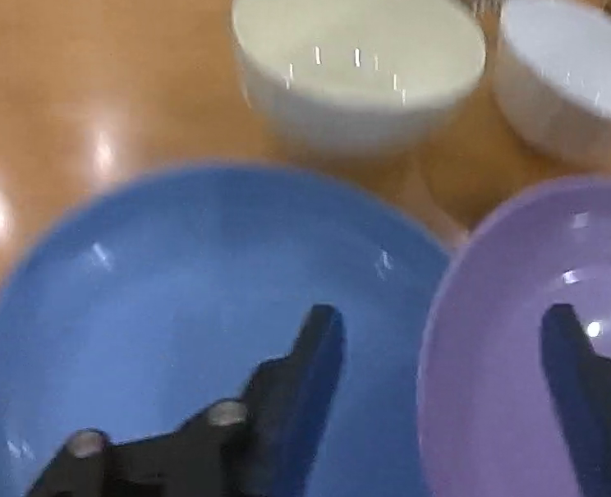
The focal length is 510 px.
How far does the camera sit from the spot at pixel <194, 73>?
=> Around 28.2 centimeters
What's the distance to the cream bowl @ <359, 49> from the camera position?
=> Around 26.5 centimeters
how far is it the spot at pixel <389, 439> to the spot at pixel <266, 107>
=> Around 14.1 centimeters
